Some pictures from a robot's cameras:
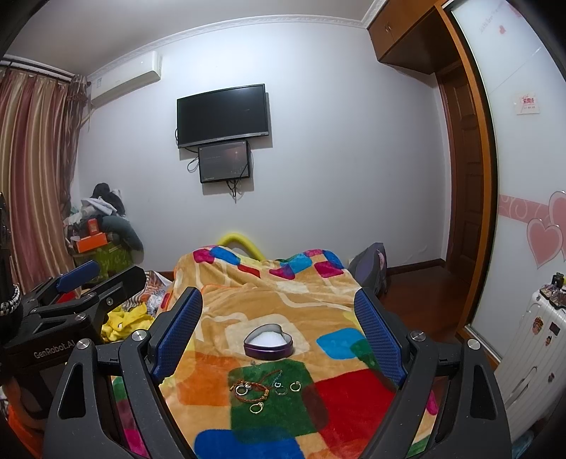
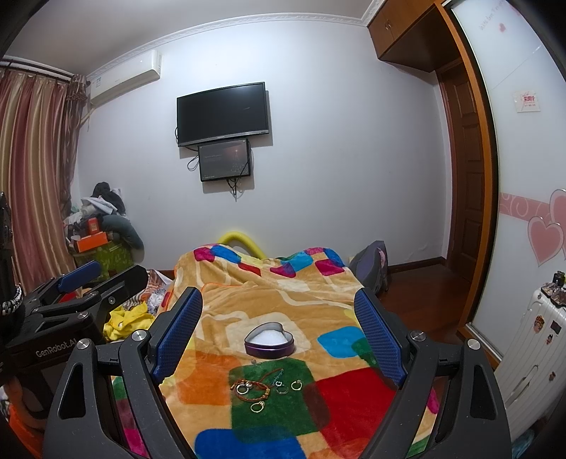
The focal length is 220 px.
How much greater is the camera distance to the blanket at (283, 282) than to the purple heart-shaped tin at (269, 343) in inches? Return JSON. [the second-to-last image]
{"estimate_in": 18.8}

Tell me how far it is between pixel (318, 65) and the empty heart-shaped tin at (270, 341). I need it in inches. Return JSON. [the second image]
{"estimate_in": 76.6}

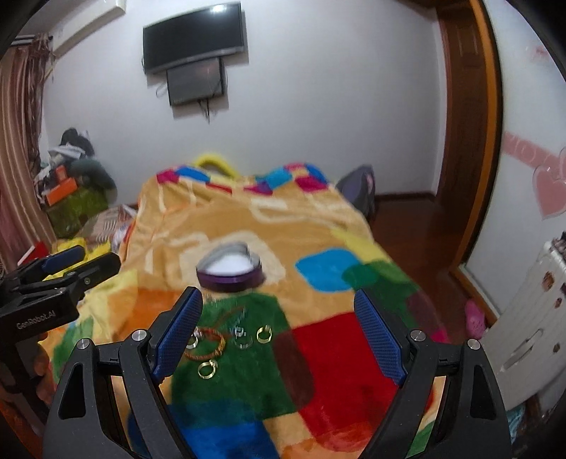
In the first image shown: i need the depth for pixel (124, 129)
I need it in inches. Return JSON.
{"estimate_in": 59.3}

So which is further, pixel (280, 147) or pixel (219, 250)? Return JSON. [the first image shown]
{"estimate": "pixel (280, 147)"}

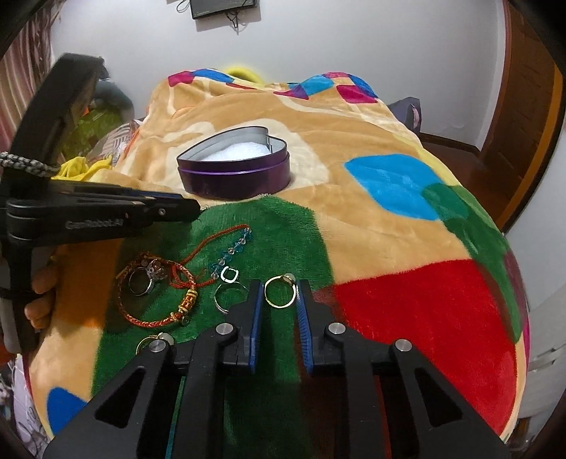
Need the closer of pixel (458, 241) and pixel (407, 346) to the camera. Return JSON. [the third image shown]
{"estimate": "pixel (407, 346)"}

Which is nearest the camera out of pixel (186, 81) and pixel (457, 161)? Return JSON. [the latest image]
{"estimate": "pixel (186, 81)"}

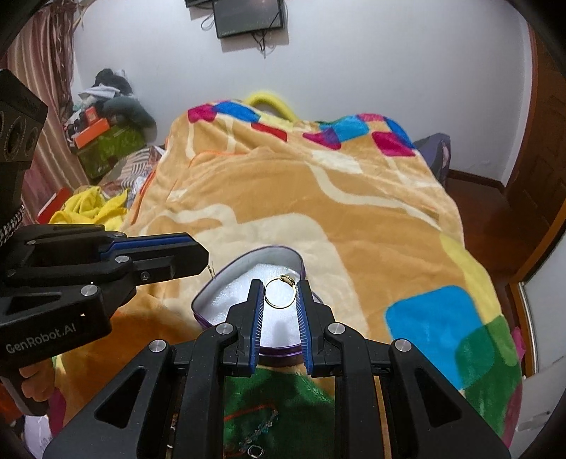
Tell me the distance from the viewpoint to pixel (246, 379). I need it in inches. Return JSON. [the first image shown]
{"estimate_in": 13.2}

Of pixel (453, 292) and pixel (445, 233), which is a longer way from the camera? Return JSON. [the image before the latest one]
{"estimate": "pixel (445, 233)"}

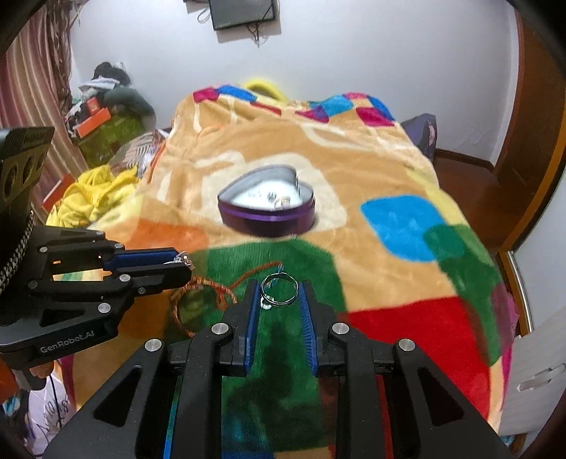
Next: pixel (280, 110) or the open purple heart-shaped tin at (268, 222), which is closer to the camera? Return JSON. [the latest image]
{"estimate": "open purple heart-shaped tin at (268, 222)"}

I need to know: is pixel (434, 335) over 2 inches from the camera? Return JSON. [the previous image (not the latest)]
{"estimate": true}

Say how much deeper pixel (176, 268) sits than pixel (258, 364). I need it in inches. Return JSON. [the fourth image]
{"estimate_in": 1.6}

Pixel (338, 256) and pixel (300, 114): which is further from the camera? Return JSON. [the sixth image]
{"estimate": "pixel (300, 114)"}

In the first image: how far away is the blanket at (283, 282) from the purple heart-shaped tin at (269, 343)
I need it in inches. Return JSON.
{"estimate_in": 18.9}

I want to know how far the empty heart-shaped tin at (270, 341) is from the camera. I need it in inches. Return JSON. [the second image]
{"estimate_in": 16.7}

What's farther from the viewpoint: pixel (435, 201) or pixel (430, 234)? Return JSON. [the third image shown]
{"estimate": "pixel (435, 201)"}

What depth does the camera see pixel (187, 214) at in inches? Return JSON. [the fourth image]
{"estimate_in": 6.4}

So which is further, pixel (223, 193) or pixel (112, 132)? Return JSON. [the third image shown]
{"estimate": "pixel (112, 132)"}

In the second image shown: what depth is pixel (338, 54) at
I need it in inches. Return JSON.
{"estimate_in": 53.9}

